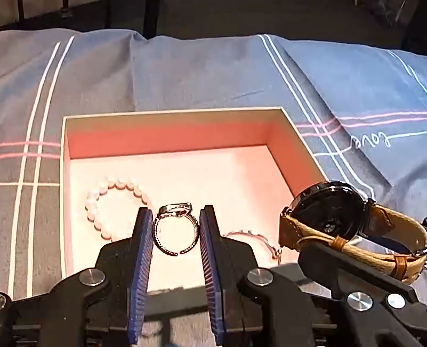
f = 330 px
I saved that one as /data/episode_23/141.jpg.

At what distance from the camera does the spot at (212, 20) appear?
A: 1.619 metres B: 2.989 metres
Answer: A
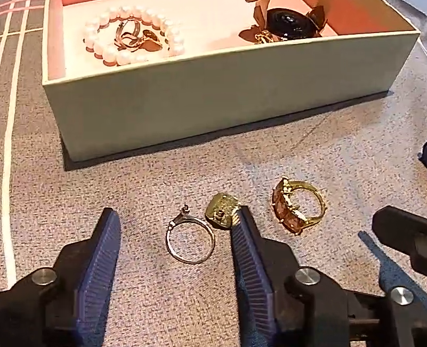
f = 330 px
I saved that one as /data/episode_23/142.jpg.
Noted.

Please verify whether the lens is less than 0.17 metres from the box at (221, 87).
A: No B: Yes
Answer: B
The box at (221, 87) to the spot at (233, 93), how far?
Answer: 0.008 metres
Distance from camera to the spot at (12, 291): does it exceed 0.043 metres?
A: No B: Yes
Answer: B
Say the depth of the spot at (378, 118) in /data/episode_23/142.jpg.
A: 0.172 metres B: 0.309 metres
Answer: A
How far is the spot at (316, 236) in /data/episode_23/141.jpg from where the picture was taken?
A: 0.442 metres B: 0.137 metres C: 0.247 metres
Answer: B
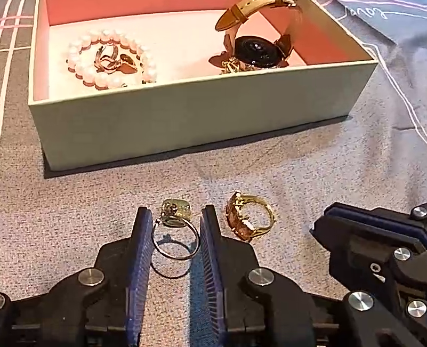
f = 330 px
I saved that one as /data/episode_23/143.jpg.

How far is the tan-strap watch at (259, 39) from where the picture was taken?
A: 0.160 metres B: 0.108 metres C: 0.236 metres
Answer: C
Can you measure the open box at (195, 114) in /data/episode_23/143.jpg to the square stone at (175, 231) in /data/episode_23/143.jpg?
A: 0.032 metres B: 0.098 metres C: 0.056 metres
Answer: C
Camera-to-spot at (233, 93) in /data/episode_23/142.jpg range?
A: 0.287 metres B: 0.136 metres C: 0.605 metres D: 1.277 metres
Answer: B
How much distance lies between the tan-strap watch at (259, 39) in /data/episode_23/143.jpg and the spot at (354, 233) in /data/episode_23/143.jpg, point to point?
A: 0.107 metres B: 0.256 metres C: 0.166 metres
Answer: C
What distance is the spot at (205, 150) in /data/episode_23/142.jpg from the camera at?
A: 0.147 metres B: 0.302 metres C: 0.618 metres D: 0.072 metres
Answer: A
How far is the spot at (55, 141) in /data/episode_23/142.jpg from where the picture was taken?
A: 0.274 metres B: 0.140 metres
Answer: B
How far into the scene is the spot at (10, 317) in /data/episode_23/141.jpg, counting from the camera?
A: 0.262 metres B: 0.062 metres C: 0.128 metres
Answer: B
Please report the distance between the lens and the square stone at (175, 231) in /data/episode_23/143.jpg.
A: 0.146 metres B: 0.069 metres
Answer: A
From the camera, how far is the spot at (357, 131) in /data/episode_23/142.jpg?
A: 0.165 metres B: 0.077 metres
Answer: A
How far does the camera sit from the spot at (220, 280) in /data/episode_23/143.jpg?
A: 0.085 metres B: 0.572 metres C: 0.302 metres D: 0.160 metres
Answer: A
